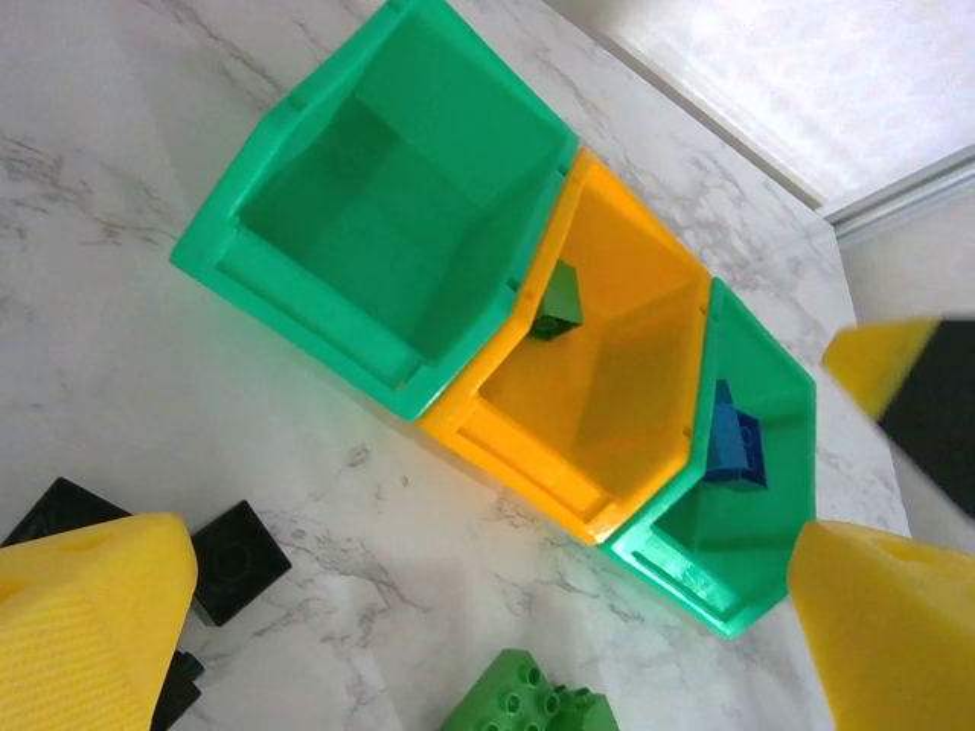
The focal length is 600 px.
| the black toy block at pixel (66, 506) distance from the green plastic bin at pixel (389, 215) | 0.209m. |
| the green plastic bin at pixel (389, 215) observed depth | 0.332m. |
